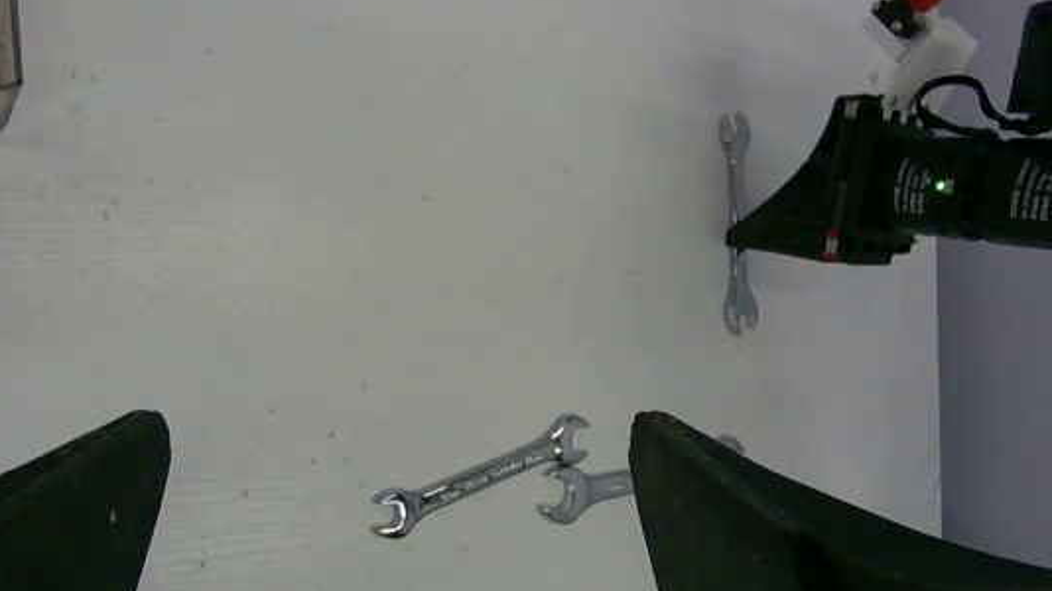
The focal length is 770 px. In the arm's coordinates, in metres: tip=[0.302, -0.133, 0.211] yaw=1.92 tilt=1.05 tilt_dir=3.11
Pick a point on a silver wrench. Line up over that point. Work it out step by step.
Silver wrench: pixel (554, 448)
Going straight down, the gripper lands at: (144, 400)
Error right in the picture ≈ 0.233 m
Error up in the picture ≈ -0.034 m
Picture right, in the arm's axes = (cos(yaw), sin(yaw)) = (cos(1.92), sin(1.92)) = (-0.342, 0.940)
Picture up, in the arm's axes = (-sin(yaw), cos(yaw)) = (-0.940, -0.342)
Move = error right · picture right + error up · picture up = 0.233 · (-0.342, 0.940) + (-0.034) · (-0.940, -0.342) = (-0.048, 0.231) m
Target = tip + move = (0.302, -0.133) + (-0.048, 0.231) = (0.254, 0.098) m
Distance to move = √((-0.048)² + 0.231²) = 0.236 m
Already lined up (within 0.02 m)? 0.236 ≥ 0.02, so no
